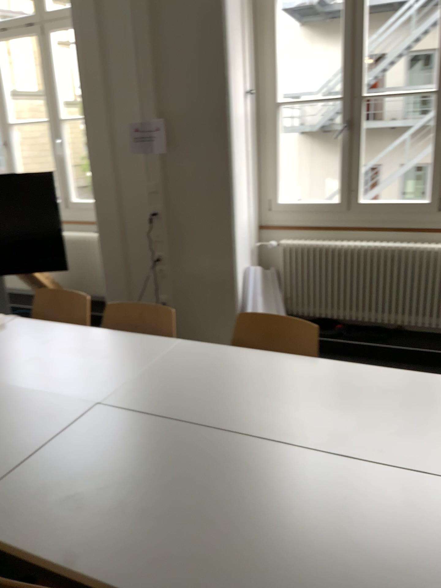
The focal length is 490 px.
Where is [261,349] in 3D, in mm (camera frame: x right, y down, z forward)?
(193, 281, 2256)

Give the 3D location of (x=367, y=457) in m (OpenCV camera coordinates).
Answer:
(0.41, 0.47, 1.37)

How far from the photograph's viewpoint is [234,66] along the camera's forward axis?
3461 millimetres

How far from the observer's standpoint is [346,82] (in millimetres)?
3447

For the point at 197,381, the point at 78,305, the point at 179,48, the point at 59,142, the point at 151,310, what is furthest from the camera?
the point at 59,142

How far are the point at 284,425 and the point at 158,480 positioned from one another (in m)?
0.43

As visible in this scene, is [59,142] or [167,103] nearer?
[167,103]

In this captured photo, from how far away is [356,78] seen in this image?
3424 millimetres

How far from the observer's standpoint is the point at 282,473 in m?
1.32

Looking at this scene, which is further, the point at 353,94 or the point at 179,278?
the point at 179,278

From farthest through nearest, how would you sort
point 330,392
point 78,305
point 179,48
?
point 179,48
point 78,305
point 330,392

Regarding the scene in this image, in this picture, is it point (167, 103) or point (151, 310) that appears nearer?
point (151, 310)

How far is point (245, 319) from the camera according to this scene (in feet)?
7.66

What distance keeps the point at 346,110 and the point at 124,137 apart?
5.29 ft

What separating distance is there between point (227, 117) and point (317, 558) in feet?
9.61

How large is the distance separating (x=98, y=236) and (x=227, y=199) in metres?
1.14

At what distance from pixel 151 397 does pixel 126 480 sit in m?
0.45

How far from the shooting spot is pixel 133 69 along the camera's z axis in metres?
3.41

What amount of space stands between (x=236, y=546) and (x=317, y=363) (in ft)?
3.15

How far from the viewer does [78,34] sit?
355 centimetres

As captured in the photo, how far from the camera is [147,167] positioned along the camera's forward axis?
360 cm

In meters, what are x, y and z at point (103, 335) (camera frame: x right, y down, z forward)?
(-0.55, 0.23, 2.35)

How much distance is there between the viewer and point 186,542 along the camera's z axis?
3.65 feet
